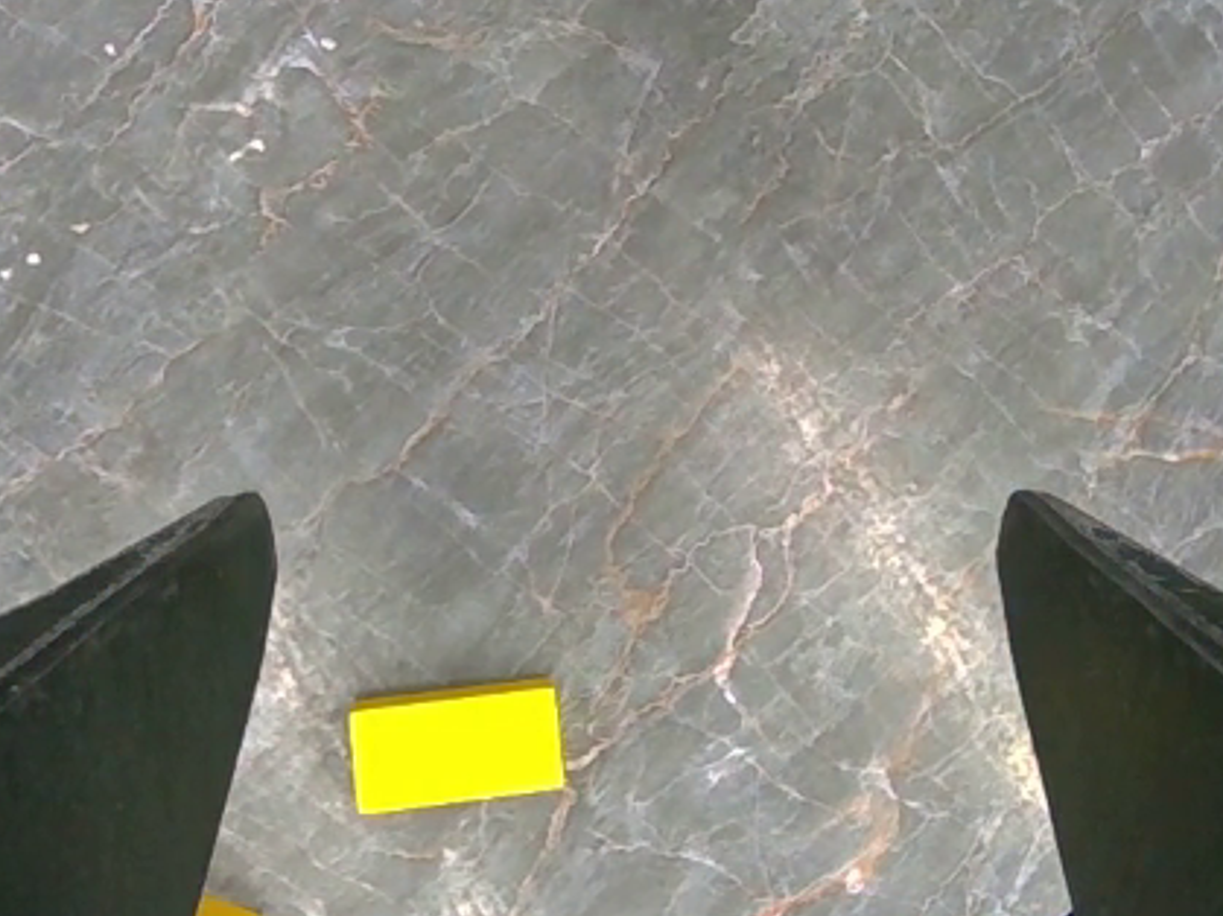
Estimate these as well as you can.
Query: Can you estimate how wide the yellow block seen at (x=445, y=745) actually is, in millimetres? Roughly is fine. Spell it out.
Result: twenty-six millimetres
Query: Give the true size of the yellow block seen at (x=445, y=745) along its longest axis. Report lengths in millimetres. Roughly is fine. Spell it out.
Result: fifty millimetres
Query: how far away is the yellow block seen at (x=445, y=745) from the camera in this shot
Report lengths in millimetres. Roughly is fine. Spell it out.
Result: three hundred six millimetres
